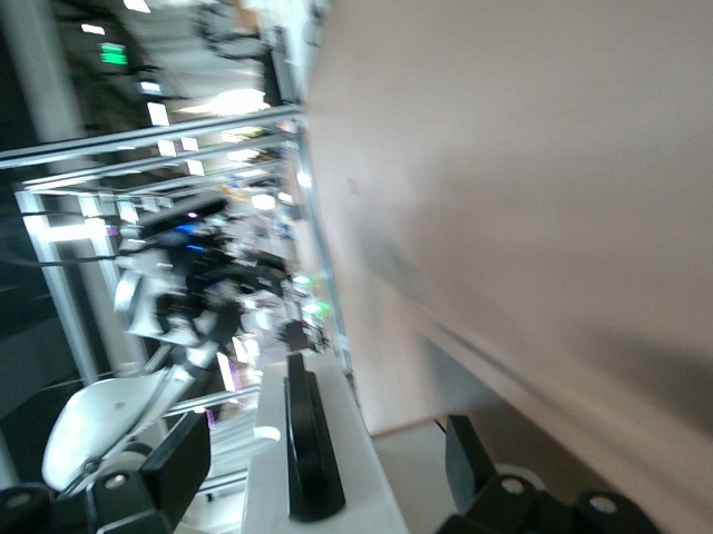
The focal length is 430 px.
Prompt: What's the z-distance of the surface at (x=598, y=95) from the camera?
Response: I'd estimate 17.2 centimeters.

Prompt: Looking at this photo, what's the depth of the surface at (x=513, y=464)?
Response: It's roughly 34.4 centimeters from the lens.

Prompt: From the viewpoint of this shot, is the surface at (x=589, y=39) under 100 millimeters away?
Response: no

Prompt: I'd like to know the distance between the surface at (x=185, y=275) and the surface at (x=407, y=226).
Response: They're about 24.6 centimeters apart.

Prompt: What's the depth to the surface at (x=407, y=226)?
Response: It's 48.9 centimeters away.

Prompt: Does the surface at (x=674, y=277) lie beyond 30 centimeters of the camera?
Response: no

